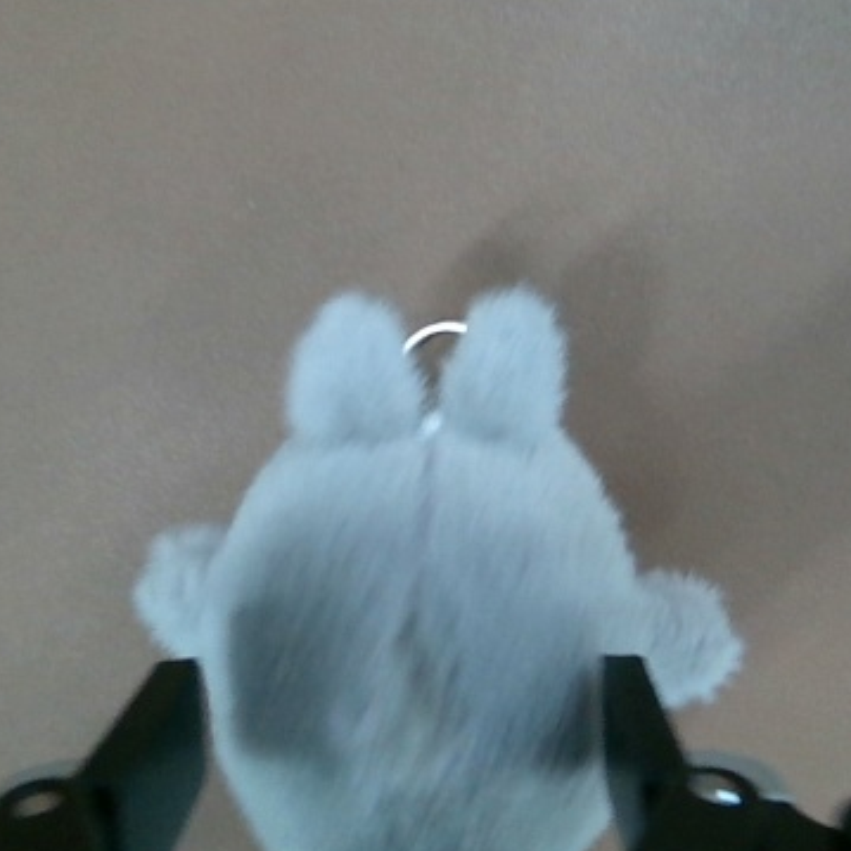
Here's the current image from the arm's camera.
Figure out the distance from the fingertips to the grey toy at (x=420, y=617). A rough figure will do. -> 1 inch
